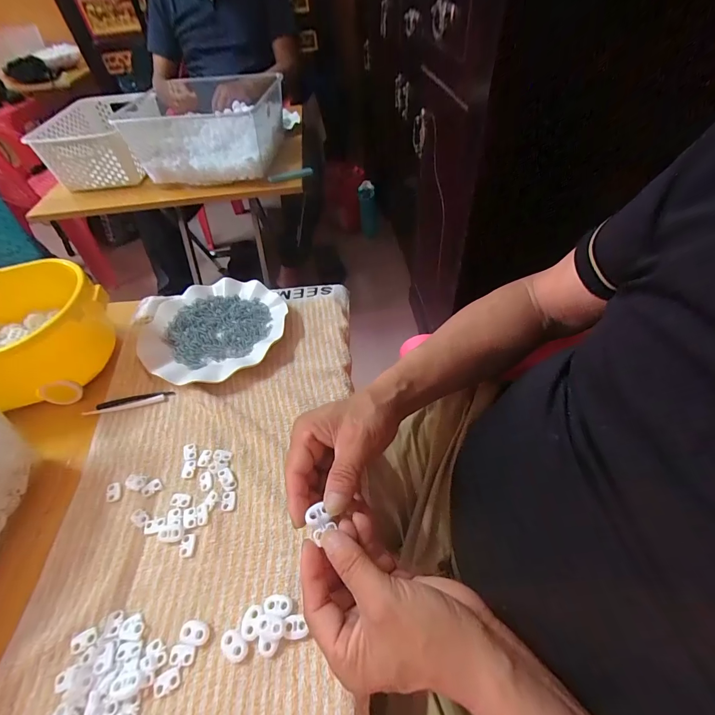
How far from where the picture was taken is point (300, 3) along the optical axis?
4.287 feet

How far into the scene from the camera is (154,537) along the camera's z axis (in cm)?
32.7

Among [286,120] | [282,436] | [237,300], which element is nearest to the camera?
[282,436]

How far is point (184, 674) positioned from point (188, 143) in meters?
0.977

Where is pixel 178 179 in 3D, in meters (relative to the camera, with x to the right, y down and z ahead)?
(-0.395, -0.394, 0.792)

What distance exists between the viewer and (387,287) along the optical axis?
1.783m

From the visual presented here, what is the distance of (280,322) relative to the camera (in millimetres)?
468

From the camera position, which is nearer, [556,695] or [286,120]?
[556,695]

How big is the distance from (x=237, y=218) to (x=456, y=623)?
1.694 m

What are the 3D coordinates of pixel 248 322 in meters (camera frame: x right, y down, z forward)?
(-0.146, -0.047, 0.484)

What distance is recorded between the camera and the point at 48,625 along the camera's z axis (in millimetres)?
287

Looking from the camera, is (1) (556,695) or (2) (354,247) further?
(2) (354,247)

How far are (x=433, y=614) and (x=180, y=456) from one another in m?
0.290

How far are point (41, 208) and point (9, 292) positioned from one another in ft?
1.523

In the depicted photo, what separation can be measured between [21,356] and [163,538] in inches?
9.58

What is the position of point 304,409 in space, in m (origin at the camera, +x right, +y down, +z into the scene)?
(-0.059, 0.058, 0.402)

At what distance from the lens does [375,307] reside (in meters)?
1.813

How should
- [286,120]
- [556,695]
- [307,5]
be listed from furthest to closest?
[307,5]
[286,120]
[556,695]

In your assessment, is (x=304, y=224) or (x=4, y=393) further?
(x=304, y=224)

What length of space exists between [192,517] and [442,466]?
254 mm

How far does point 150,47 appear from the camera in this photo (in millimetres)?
1252

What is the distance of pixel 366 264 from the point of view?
1666 mm

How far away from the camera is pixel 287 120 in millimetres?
1017
